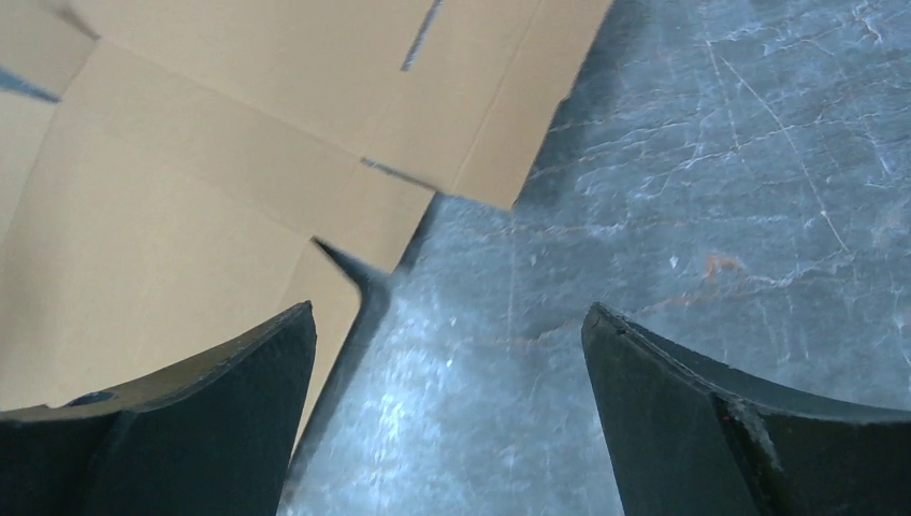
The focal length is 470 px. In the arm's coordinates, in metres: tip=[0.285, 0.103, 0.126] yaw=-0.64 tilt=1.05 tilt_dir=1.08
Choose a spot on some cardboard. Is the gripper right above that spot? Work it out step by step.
Cardboard: at (182, 176)
Spot straight below the gripper: (502, 317)
Gap right in the picture ≈ -0.226 m
Gap up in the picture ≈ 0.100 m
Picture right, in the arm's axes = (cos(yaw), sin(yaw)) = (cos(-0.64), sin(-0.64)) = (0.802, -0.597)
Picture up, in the arm's axes = (-sin(yaw), cos(yaw)) = (0.597, 0.802)
Move = gap right · picture right + gap up · picture up = -0.226 · (0.802, -0.597) + 0.100 · (0.597, 0.802) = (-0.122, 0.215) m
Target = tip + move = (0.285, 0.103) + (-0.122, 0.215) = (0.163, 0.318) m
Distance to move = √((-0.122)² + 0.215²) = 0.247 m
Lined up (within 0.02 m)? 0.247 ≥ 0.02, so no
